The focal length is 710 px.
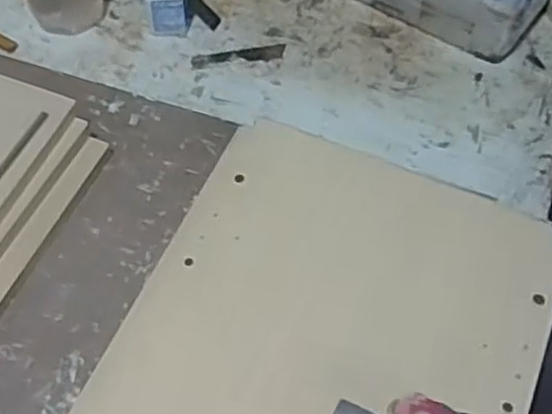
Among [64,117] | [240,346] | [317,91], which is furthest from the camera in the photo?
[317,91]

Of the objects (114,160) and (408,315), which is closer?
(408,315)

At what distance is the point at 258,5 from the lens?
71.8 cm

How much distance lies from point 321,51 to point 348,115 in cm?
8.5

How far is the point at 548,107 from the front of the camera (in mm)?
650

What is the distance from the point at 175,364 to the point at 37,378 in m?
0.169

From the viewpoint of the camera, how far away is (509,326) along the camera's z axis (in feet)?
1.272

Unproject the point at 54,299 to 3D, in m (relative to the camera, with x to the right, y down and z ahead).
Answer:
(-0.165, 0.068, 0.515)

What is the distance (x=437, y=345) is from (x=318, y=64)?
14.19 inches

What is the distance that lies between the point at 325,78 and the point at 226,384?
14.63 inches

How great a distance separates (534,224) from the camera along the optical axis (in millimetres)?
419

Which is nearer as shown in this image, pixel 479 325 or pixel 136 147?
pixel 479 325

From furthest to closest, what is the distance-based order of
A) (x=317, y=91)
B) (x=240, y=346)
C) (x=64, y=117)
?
(x=317, y=91) → (x=64, y=117) → (x=240, y=346)

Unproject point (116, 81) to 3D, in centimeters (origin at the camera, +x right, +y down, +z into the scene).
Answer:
(-15.3, -12.0, 65.6)

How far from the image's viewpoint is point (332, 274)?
40.2cm

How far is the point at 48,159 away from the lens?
54.6 cm

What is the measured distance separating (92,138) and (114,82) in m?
0.089

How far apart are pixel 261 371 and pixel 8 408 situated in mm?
211

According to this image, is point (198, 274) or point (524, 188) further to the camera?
point (524, 188)

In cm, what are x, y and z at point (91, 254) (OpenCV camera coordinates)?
(-14.3, 3.7, 53.7)

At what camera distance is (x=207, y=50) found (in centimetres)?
68.0

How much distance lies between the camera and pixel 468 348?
38.2cm

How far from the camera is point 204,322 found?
0.382m
